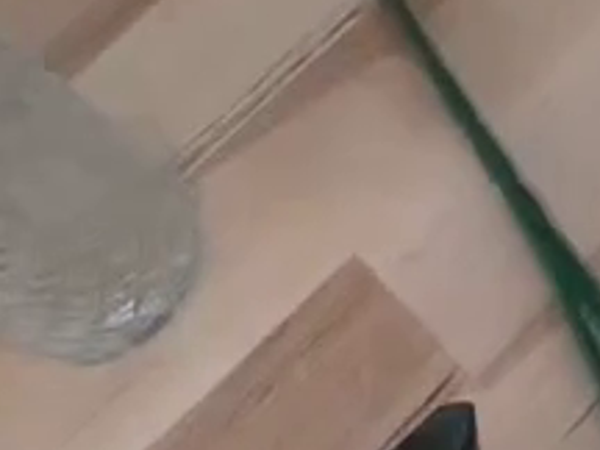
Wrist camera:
Query: Distance from camera: which is greater, the surface at [326, 6] or the surface at [487, 326]?
Result: the surface at [326, 6]
Query: How much further from the camera does the surface at [81, 398] appear to be than the surface at [490, 370]?
Result: about 3.3 cm
Query: How far back from the lens is the surface at [73, 301]?
Result: about 19.2 cm
Query: How far is the surface at [168, 331] from me, looking through this camera?
Result: about 21.4 cm
Query: what is distance of the surface at [298, 323] to the camera
Result: about 20.2 cm
Query: The surface at [326, 6] is how far from the surface at [81, 398]?
Result: about 10.8 cm
Query: Find the real distance, not the image one, between the surface at [298, 323] and the surface at [490, 370].
Result: about 4.4 cm
